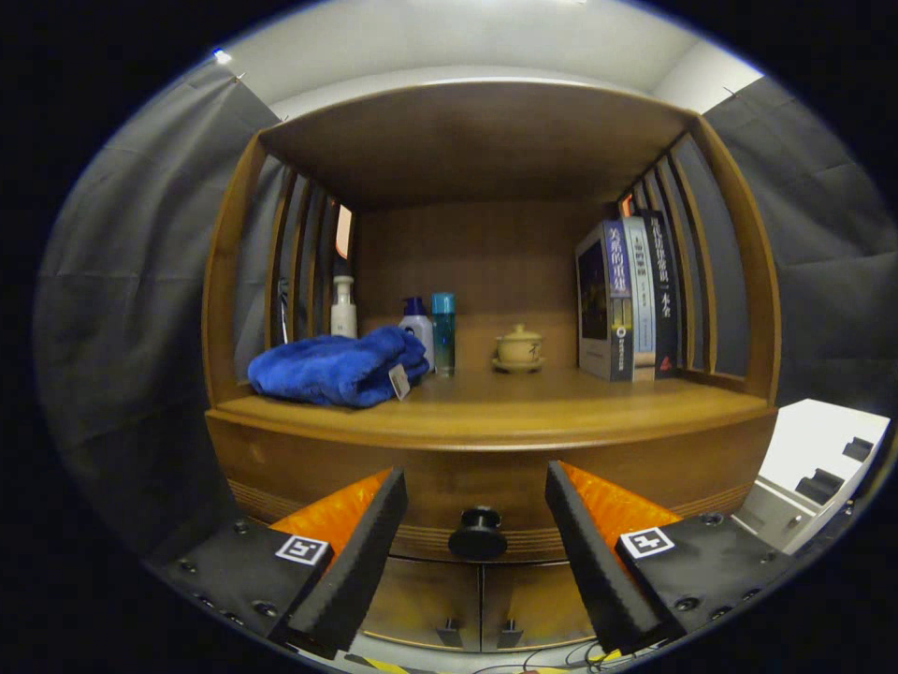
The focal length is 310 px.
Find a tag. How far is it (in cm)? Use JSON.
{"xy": [399, 381], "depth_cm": 33.9}
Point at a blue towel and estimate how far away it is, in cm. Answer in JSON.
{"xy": [336, 366], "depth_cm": 26.5}
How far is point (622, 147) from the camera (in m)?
0.33
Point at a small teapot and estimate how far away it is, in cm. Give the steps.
Pixel: (518, 348)
Edge pixels: (495, 348), (541, 348)
Apparent size = 541 − 495 = 46 px
Real size ≈ 7.4 cm
Distance from the camera = focal length × real size / apparent size = 310 × 7.4 / 46 = 49.9 cm
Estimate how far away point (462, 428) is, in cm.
23.0
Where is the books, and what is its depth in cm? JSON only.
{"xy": [630, 300], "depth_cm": 37.1}
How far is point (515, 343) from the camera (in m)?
0.48
